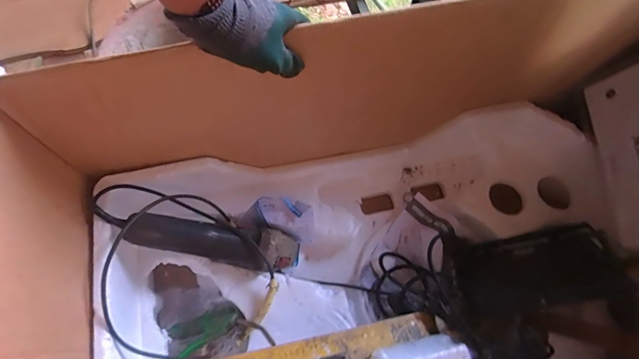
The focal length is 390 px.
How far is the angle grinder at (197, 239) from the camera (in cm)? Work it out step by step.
Opposite edges: (106, 221), (299, 247)
Actual size ~ 31.3 cm
Size in the image = sqrt((299 - 106)**2 + (247 - 221)**2) = 195 px
Distance from the camera = focal length * actual size / size in the image = 390 * 31.3 / 195 = 62.6 cm
